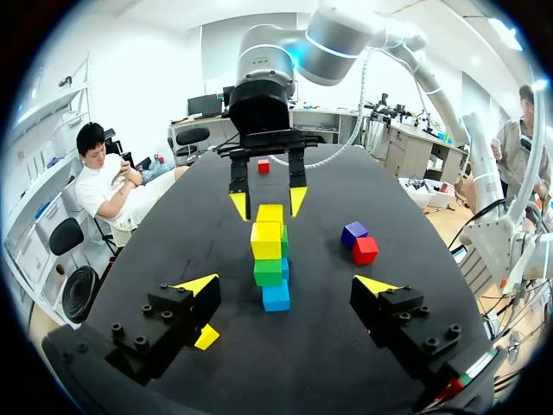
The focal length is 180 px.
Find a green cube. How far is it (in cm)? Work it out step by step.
Position in the image: (268, 270)
Endpoints: (254, 273), (282, 273)
Size in pixels = 282 − 254 = 28 px
Real size ≈ 3.0 cm
Distance = focal length × real size ÷ size in pixels = 180 × 3.0 ÷ 28 = 19.3 cm
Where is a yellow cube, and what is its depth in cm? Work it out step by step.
Position in the image: (265, 233)
Endpoints: (265, 222), (266, 259)
Size in pixels = √((266 − 265)² + (259 − 222)²) = 37 px
Real size ≈ 4.1 cm
Distance = focal length × real size ÷ size in pixels = 180 × 4.1 ÷ 37 = 19.9 cm
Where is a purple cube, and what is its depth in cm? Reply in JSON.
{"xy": [354, 231], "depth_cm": 27.4}
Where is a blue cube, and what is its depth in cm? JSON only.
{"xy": [275, 296], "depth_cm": 19.2}
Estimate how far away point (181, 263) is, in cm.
25.7
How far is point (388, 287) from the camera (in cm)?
7.8
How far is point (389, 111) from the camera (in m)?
1.67
